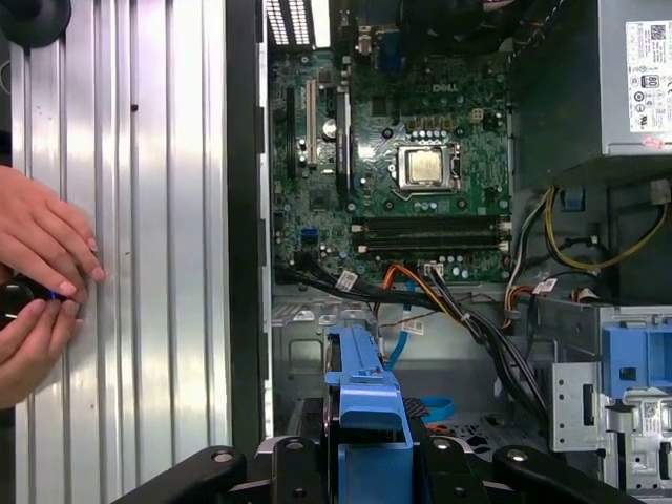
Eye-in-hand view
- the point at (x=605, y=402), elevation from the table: 16 cm.
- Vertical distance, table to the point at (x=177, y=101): 0 cm.
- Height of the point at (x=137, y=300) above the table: 0 cm.
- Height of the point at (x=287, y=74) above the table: 2 cm.
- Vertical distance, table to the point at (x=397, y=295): 8 cm.
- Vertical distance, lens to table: 45 cm.
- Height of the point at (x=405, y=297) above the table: 8 cm.
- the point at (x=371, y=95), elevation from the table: 2 cm.
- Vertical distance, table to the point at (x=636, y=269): 6 cm.
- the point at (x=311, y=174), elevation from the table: 2 cm.
